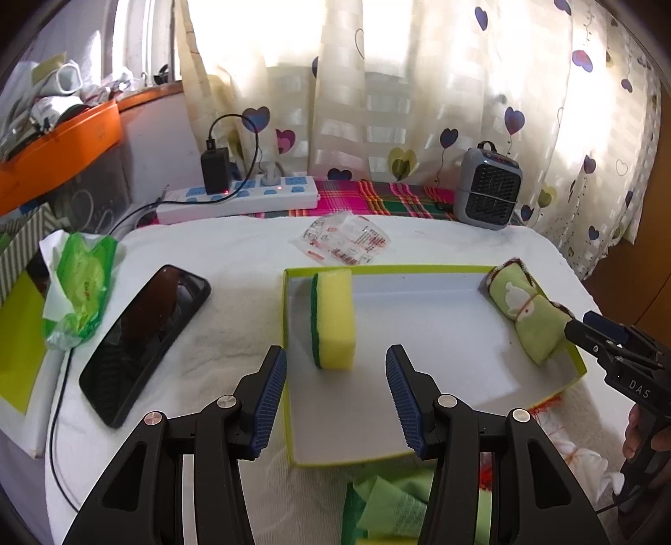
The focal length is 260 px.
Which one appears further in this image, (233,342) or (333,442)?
(233,342)

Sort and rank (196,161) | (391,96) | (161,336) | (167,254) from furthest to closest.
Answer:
(196,161)
(391,96)
(167,254)
(161,336)

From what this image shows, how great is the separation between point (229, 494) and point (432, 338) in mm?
202

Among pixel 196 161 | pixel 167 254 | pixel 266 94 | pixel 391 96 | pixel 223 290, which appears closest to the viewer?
pixel 223 290

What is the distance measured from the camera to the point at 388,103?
354 mm

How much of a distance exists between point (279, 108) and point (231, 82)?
9.8cm

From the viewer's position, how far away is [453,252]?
0.314m

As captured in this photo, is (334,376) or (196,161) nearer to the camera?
(334,376)

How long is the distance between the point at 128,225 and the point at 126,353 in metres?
0.279

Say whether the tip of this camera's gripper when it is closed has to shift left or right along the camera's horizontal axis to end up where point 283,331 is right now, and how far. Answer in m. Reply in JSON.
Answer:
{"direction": "left", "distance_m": 0.036}

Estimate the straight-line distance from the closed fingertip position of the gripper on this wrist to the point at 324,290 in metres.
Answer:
0.054

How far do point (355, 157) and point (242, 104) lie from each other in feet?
0.714

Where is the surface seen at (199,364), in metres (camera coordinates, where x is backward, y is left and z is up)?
(-0.177, 0.106, -0.063)

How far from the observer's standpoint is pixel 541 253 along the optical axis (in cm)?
34.9

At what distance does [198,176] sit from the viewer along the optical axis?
1.315 feet

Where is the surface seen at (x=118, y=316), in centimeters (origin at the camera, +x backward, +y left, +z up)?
(-19.1, 21.7, -3.2)

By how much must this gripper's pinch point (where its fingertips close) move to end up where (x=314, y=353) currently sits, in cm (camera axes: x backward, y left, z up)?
(-4.1, 1.3, -1.2)

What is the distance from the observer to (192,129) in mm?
332

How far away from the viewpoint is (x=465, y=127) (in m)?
0.371

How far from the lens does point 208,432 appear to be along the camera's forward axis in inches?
2.37

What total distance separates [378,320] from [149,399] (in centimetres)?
20.4

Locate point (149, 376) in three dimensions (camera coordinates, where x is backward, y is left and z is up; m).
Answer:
(-0.158, 0.148, -0.073)

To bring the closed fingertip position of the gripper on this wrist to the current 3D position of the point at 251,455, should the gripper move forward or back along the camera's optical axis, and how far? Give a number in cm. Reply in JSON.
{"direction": "back", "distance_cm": 6.8}

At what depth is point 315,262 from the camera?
10.25 inches

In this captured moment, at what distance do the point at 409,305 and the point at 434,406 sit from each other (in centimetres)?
16.7

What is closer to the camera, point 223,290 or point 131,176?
point 223,290

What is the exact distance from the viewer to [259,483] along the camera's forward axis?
0.124m
